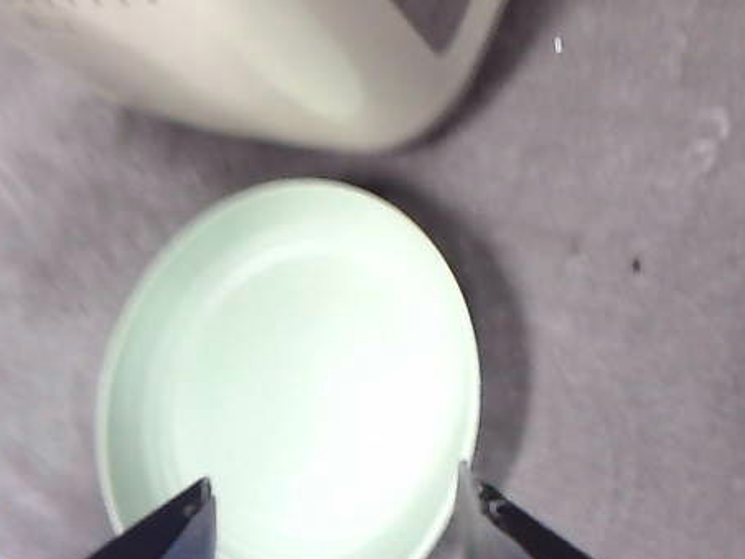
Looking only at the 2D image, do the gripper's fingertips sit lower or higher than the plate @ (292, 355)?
The gripper's fingertips are lower in the 2D image.
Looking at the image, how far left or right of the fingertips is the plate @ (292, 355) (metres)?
For the plate @ (292, 355): 0.022 metres to the left.
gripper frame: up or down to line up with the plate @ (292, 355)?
In the tool frame, the vertical direction toward the plate @ (292, 355) is down.
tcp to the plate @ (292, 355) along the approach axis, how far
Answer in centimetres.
Around 21.0 centimetres forward.
